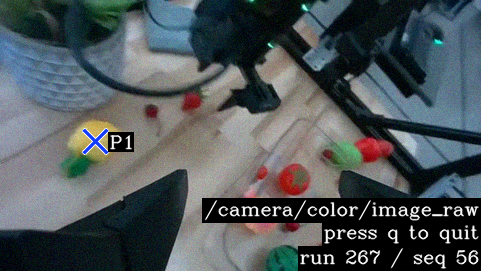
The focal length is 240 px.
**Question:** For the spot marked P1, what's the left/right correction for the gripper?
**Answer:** left: 190 mm

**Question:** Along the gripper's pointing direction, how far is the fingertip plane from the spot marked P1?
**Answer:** about 178 mm

